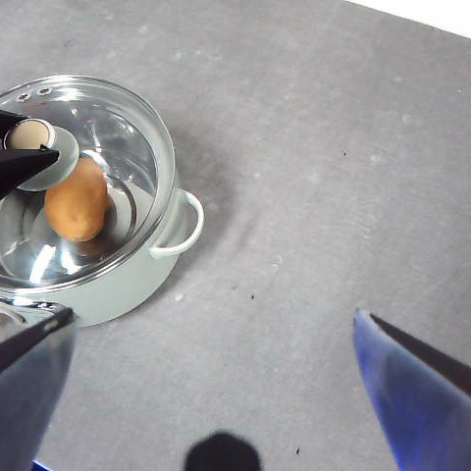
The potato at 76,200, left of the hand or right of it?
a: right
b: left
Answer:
b: left
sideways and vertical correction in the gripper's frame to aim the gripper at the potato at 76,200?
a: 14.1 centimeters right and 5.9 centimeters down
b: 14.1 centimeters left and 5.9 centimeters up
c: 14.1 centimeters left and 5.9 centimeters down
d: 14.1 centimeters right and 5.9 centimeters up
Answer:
c: 14.1 centimeters left and 5.9 centimeters down
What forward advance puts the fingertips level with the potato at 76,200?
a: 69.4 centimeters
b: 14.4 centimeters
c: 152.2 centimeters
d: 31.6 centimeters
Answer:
d: 31.6 centimeters
